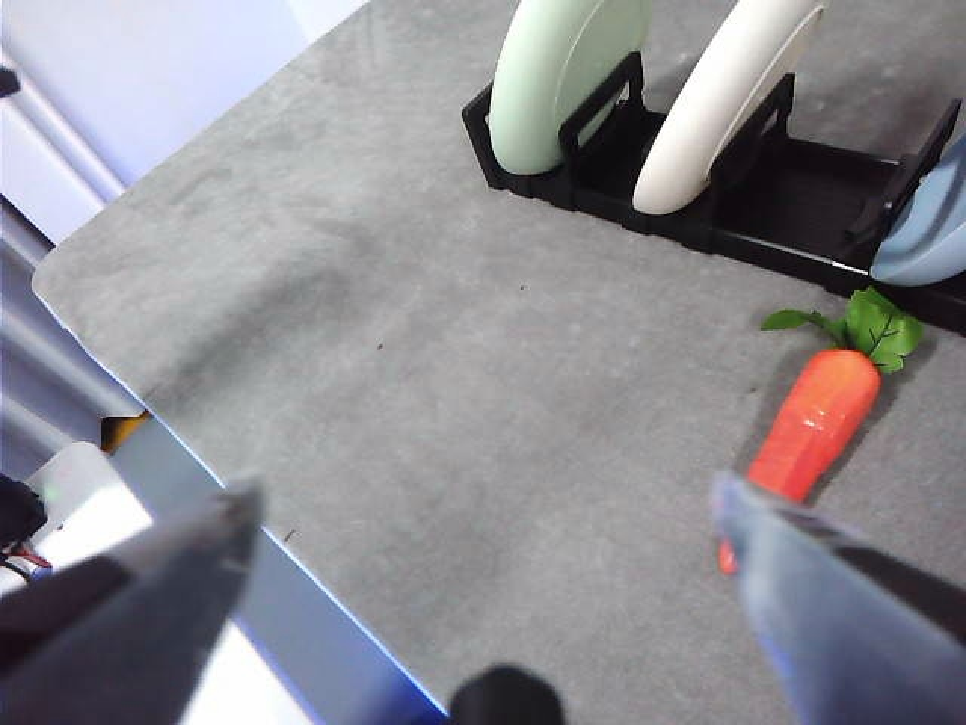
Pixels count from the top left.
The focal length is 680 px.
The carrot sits 0.367 m from the camera.
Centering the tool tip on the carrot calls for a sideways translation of 0.181 m to the right.
